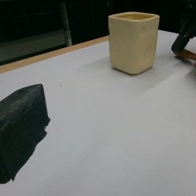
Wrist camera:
Prompt: Looking at this photo, would you say the surface at (x=22, y=98) is nearer to the camera than the cream cup at (x=134, y=40)? Write 1 for yes and 0 for no.
Response: 1

Prompt: Distance of the surface at (x=8, y=35) relative to the cream cup at (x=134, y=40)? [metres]
Response: Going straight from the cream cup at (x=134, y=40) to the surface at (x=8, y=35) covers 1.877m.

Prompt: The surface at (x=150, y=135) is how far from the camera? [metres]
Response: The surface at (x=150, y=135) appears at a camera distance of 0.228m.

Prompt: Distance to the surface at (x=108, y=65) exceeds distance to the surface at (x=140, y=160) by how much? [metres]
Response: The surface at (x=108, y=65) is more remote from the camera than the surface at (x=140, y=160) by 0.225m.

Prompt: Depth reading at the surface at (x=48, y=99)? [metres]
Response: The z-distance from the camera to the surface at (x=48, y=99) is 0.313m.

Prompt: Which is closer to where the photo was taken from, the surface at (x=8, y=35) or the surface at (x=110, y=60)?
Response: Looking at the surface at (x=8, y=35) and the surface at (x=110, y=60), the camera sits closer to the surface at (x=110, y=60).

